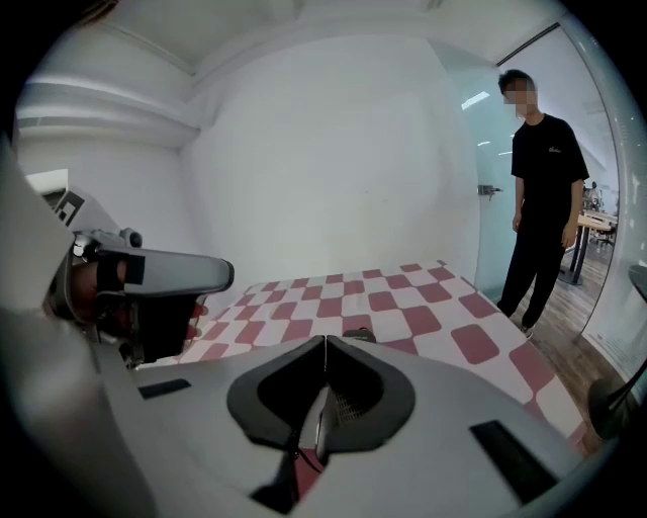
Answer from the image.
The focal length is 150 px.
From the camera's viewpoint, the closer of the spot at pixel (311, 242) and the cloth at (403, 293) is the cloth at (403, 293).
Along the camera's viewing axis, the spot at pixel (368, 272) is 0.540 meters out.
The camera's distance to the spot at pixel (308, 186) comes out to 0.994 meters.
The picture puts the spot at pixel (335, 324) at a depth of 0.333 meters.
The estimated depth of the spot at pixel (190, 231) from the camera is 1.155 meters.
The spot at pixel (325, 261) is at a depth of 1.155 meters.
